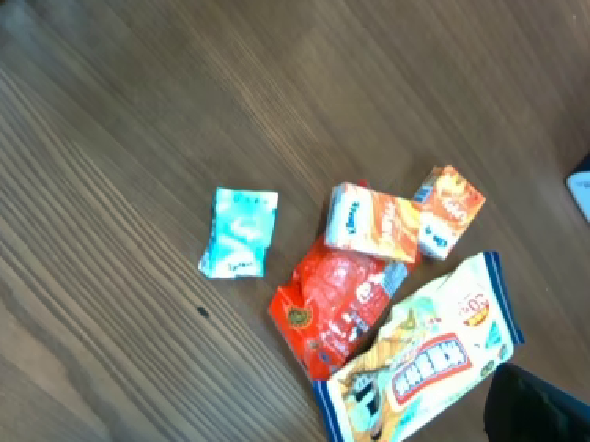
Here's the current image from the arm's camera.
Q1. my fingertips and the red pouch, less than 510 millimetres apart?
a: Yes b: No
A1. a

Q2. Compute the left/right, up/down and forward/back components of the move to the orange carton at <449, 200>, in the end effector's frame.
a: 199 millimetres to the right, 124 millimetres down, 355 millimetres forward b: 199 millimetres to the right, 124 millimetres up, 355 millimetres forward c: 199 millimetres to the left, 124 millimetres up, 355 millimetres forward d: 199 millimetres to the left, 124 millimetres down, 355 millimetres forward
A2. a

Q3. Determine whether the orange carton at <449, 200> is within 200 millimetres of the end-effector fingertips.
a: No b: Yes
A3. a

